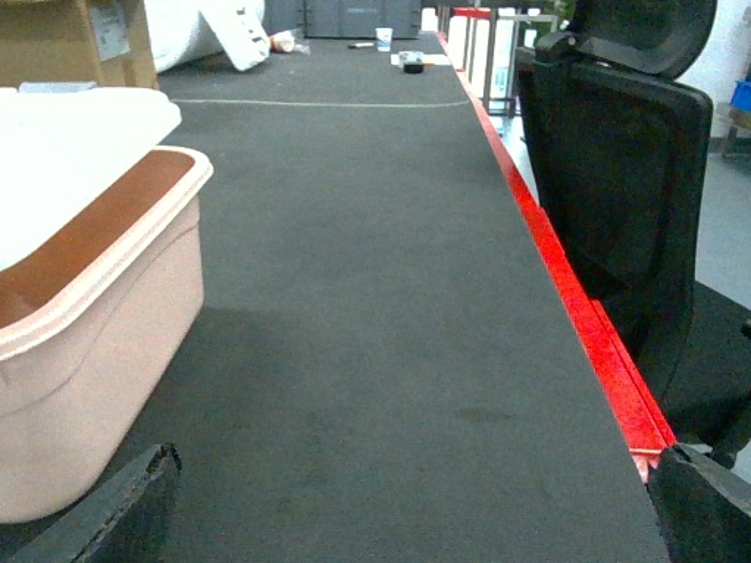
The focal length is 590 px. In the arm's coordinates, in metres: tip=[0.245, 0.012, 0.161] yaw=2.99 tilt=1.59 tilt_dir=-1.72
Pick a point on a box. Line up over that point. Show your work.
Box: at (40, 390)
Where the gripper would land: below the picture
Gap right in the picture: about -0.171 m
Gap up in the picture: about 0.161 m
Picture right, in the arm's axes = (cos(yaw), sin(yaw)) = (cos(2.99), sin(2.99)) = (-0.989, 0.151)
Picture up, in the arm's axes = (-sin(yaw), cos(yaw)) = (-0.151, -0.989)
Move = gap right * picture right + gap up * picture up = -0.171 * (-0.989, 0.151) + 0.161 * (-0.151, -0.989) = (0.145, -0.185) m
New position = tip + move = (0.245, 0.012) + (0.145, -0.185) = (0.390, -0.173) m
Distance to move = sqrt(0.145^2 + (-0.185)^2) = 0.235 m
Lined up already (within 0.02 m)? 0.235 >= 0.02, so no
